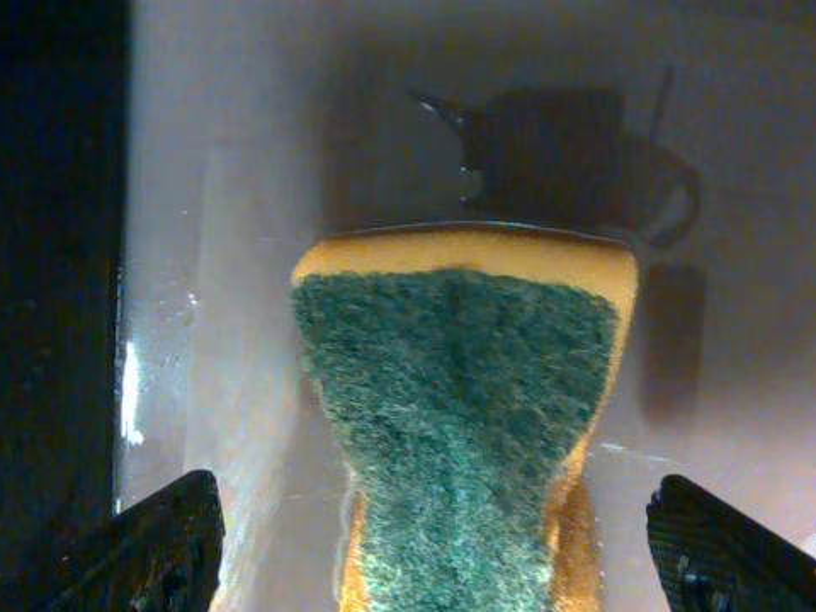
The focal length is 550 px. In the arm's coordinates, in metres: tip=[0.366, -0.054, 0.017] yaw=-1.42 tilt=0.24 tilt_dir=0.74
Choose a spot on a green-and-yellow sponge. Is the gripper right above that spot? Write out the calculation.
Green-and-yellow sponge: at (458, 400)
Spot straight below the gripper: (430, 501)
Gap right in the picture ~ 0.004 m
Gap up in the picture ~ 0.022 m
Picture right, in the arm's axes = (cos(yaw), sin(yaw)) = (cos(-1.42), sin(-1.42)) = (0.150, -0.989)
Picture up, in the arm's axes = (-sin(yaw), cos(yaw)) = (0.989, 0.150)
Move = gap right * picture right + gap up * picture up = 0.004 * (0.150, -0.989) + 0.022 * (0.989, 0.150) = (0.022, -0.001) m
Goal = tip + move = (0.366, -0.054) + (0.022, -0.001) = (0.388, -0.055) m
Length of the move = sqrt(0.022**2 + (-0.001)**2) = 0.022 m
Lined up (within 0.02 m)? 0.022 >= 0.02, so no
